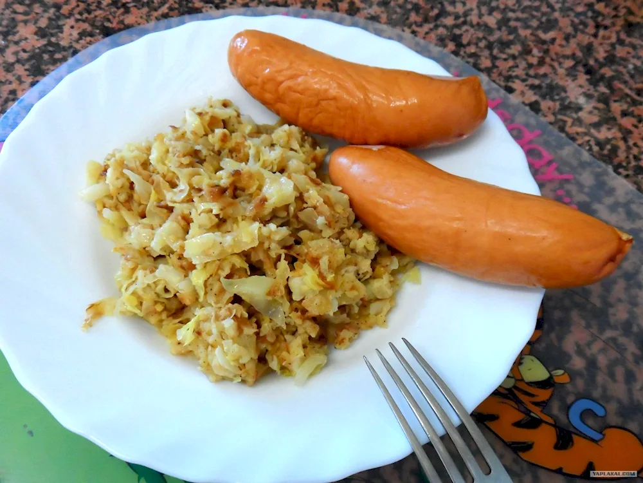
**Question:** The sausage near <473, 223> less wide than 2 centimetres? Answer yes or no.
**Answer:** No

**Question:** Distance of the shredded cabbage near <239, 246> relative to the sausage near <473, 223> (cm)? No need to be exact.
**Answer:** A string stretched from the sausage near <473, 223> to the shredded cabbage near <239, 246> would measure 9 centimetres.

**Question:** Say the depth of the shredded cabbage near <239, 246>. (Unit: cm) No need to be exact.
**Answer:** The camera sees the shredded cabbage near <239, 246> at a depth of 24 centimetres.

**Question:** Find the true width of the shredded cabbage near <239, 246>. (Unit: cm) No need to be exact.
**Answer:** The width of the shredded cabbage near <239, 246> is 10 centimetres.

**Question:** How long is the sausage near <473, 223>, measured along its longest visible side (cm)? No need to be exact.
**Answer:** Tip to tip, the sausage near <473, 223> measures about 12 centimetres.

